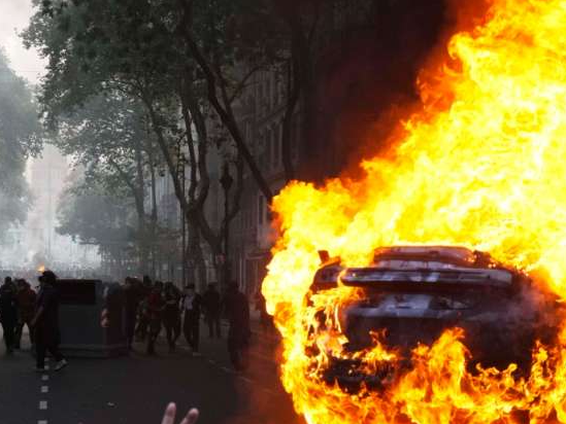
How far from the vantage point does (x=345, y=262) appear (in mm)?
9325

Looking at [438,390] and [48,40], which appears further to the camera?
[48,40]

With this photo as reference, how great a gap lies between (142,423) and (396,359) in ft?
22.7

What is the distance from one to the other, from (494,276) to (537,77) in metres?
2.92

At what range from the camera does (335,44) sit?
24496 mm

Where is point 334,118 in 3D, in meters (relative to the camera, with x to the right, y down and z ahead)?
(1.01, -1.84, 22.79)

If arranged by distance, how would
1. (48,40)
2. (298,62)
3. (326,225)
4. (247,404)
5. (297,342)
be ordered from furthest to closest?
(48,40) > (298,62) > (247,404) > (326,225) > (297,342)

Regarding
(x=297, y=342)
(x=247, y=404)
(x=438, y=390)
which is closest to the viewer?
(x=438, y=390)

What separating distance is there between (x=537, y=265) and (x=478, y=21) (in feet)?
23.1

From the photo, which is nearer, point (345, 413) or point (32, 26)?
point (345, 413)

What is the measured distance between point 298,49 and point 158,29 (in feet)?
17.0

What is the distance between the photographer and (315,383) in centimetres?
777

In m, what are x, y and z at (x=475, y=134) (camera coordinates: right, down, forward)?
(1.70, -0.68, 10.26)

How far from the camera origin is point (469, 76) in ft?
36.9

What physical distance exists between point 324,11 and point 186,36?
10.8ft

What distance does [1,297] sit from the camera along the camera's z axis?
2764 cm

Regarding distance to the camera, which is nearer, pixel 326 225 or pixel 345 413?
pixel 345 413

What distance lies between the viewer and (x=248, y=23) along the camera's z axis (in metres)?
29.6

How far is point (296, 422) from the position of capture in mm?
13225

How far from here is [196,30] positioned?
31178mm

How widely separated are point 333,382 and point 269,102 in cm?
5237

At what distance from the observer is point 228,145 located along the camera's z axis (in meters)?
67.1

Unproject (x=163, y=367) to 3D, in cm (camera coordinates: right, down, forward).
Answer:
(-244, 319, 2319)
